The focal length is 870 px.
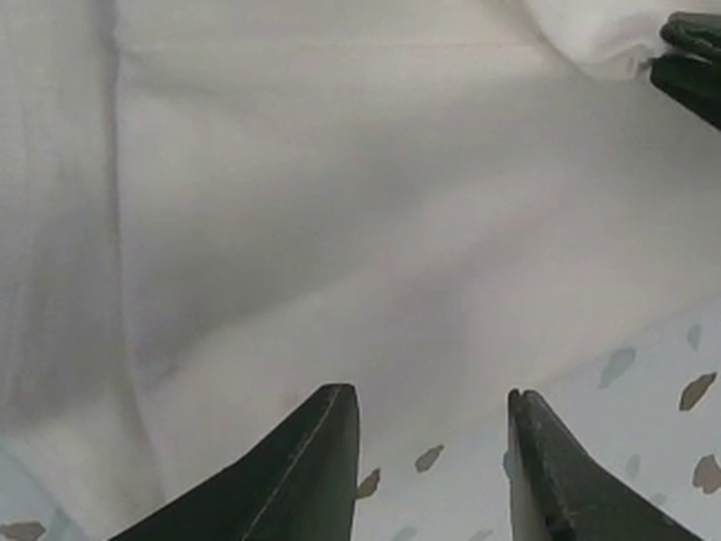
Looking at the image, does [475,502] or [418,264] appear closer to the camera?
[418,264]

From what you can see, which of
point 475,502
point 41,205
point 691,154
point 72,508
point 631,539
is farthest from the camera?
point 475,502

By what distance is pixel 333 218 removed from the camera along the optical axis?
0.18 metres

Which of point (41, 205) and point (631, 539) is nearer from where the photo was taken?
point (631, 539)

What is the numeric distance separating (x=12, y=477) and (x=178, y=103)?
8.1 centimetres

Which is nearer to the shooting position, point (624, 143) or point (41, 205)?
point (41, 205)

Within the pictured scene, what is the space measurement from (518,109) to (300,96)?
4.9 cm

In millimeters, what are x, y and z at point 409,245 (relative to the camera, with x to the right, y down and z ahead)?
(11, -6, 193)

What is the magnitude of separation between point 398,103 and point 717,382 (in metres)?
0.14

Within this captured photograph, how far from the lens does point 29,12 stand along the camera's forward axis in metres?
0.15

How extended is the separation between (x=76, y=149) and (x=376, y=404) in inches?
3.47

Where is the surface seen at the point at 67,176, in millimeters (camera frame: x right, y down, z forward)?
(-52, -17, 163)

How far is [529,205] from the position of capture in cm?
20.1

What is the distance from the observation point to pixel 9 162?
6.25 inches

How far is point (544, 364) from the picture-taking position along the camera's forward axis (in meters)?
0.22

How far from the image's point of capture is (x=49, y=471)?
18.2cm

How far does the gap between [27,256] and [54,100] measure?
0.03 m

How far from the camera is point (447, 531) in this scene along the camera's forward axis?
230 mm

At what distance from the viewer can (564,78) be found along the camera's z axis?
0.620ft

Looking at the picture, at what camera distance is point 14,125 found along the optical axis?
15.7cm

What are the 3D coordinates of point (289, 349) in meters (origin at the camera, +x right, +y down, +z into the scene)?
(-0.015, 0.017, 0.192)

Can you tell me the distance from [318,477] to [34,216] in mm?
85

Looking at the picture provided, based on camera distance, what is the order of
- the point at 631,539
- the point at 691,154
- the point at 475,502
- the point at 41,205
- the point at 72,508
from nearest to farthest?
the point at 631,539, the point at 41,205, the point at 72,508, the point at 691,154, the point at 475,502
